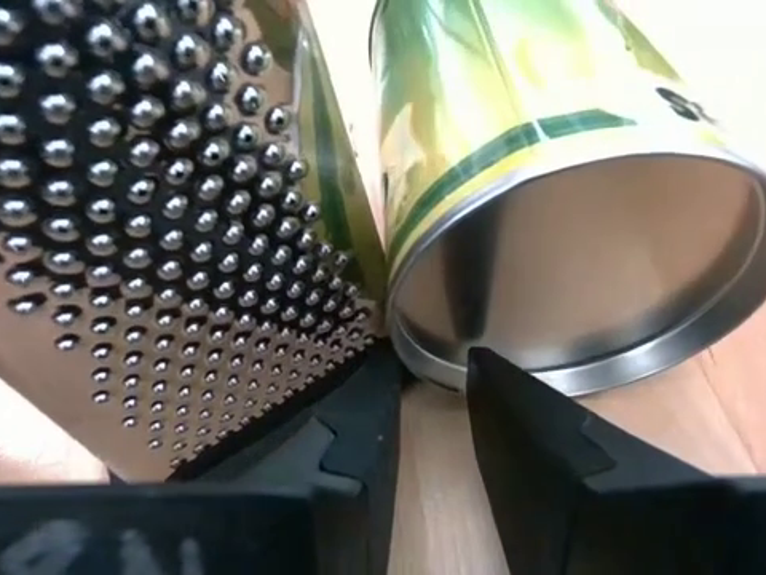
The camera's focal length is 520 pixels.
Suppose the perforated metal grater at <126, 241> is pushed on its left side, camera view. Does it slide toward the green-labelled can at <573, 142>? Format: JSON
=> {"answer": "yes"}
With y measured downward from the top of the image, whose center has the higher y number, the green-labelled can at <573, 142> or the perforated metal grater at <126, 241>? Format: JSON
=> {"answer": "the perforated metal grater"}
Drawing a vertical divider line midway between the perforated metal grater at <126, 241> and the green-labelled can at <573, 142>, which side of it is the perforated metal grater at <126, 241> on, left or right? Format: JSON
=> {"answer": "left"}
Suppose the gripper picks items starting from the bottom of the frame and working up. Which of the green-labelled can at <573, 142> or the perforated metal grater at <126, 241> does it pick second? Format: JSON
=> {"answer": "the green-labelled can"}
